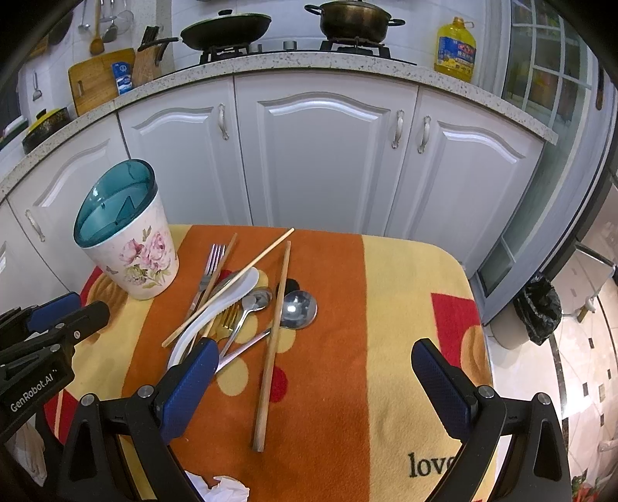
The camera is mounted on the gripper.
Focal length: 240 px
is the surface at (195, 340) nearer to camera compared to the surface at (245, 80)
Yes
Find the depth of the surface at (165, 355).
The depth of the surface at (165, 355) is 8.3 inches.
the depth at the surface at (297, 465)?
In this image, the depth of the surface at (297, 465) is roughly 6.0 inches.
Can you see whether the surface at (297, 477) or the surface at (365, 326) is farther from the camera?
In this photo, of the surface at (297, 477) and the surface at (365, 326), the more distant one is the surface at (365, 326).
Camera-to-surface at (195, 436) range?
Measured from the camera, the surface at (195, 436) is 6.4 inches away.
How much is the distance from the surface at (365, 326) to the surface at (245, 80)?
Measured point to point, the surface at (365, 326) and the surface at (245, 80) are 23.5 inches apart.
